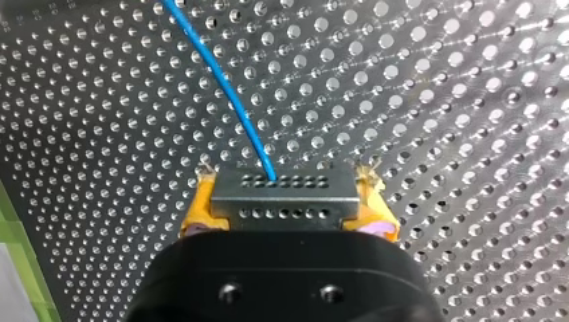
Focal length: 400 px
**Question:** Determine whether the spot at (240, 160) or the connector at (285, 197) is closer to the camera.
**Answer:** The connector at (285, 197) is the nearer one.

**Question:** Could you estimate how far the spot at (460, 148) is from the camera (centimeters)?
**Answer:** I'd say 27 cm.

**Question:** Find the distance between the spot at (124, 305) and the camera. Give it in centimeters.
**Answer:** Around 44 cm.

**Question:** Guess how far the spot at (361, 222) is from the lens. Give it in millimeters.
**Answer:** About 124 mm from the camera.

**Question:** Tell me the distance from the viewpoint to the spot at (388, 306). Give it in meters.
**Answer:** Roughly 0.07 m from the viewpoint.

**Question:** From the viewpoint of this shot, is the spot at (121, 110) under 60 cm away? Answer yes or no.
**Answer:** yes

